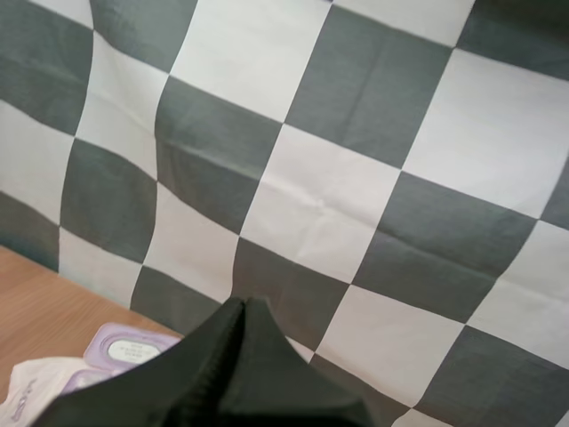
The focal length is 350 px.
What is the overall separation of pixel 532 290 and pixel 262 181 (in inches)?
13.22

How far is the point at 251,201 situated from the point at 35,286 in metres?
0.374

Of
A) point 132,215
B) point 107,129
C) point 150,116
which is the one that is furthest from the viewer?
point 132,215

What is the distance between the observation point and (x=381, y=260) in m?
0.415

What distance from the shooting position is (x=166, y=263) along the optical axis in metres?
0.560

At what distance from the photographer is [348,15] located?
353 millimetres

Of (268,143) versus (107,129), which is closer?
(268,143)

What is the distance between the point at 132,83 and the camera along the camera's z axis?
0.451 meters

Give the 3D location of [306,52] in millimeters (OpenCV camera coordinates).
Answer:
(21, -178, 371)

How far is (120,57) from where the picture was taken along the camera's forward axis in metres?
0.440

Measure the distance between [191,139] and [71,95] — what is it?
0.208m

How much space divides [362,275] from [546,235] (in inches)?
7.90

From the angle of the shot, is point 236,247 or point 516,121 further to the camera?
point 236,247

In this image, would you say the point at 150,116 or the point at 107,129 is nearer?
the point at 150,116

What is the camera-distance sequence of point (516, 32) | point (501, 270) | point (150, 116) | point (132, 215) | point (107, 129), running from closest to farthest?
point (516, 32) < point (501, 270) < point (150, 116) < point (107, 129) < point (132, 215)

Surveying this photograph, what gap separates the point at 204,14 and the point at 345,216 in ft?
0.923

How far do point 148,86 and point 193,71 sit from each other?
2.83 inches

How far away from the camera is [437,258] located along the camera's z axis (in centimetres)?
39.9

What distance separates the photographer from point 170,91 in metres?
0.429

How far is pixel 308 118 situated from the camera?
38.9 cm

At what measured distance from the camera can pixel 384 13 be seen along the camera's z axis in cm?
34.6

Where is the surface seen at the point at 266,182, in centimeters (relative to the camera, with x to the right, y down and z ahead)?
(-2.5, -4.2, 42.5)

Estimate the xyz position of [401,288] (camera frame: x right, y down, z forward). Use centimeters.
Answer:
(14.1, 8.8, 42.4)
